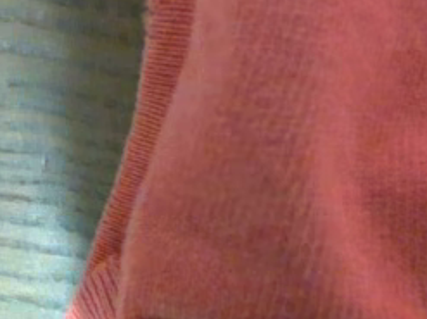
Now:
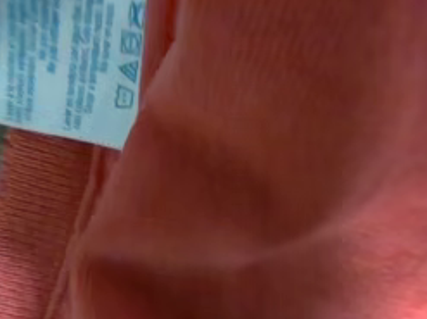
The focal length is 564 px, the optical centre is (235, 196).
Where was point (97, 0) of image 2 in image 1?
out of view
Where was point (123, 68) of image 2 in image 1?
out of view
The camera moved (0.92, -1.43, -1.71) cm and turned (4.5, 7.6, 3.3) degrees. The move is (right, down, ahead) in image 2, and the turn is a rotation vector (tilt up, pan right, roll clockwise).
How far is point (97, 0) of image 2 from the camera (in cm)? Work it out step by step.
Match in image 1: out of view, so can't triangulate
Depth by eye ~ 8.2 cm
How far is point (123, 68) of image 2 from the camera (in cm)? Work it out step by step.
Match in image 1: out of view, so can't triangulate
Depth by eye ~ 8.6 cm
